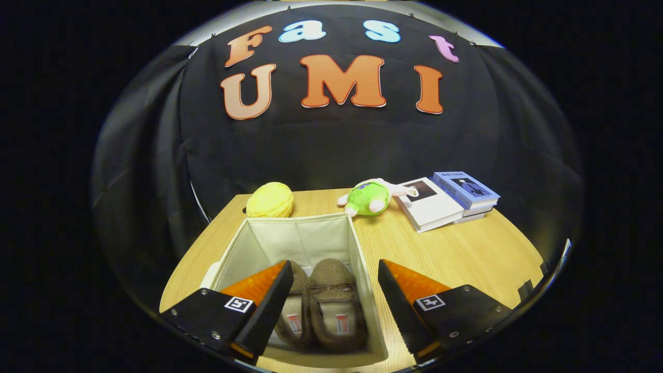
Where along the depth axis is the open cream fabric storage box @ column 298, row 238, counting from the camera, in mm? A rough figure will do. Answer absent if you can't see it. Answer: 282 mm.
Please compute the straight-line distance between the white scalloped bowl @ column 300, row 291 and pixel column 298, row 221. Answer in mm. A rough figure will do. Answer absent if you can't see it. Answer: absent
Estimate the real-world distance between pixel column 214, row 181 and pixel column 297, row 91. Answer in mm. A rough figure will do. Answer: 670 mm.
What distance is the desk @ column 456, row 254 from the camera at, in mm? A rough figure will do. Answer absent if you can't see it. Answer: 333 mm.
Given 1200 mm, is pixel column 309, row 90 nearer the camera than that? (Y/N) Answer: Y.
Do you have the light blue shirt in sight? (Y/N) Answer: N.
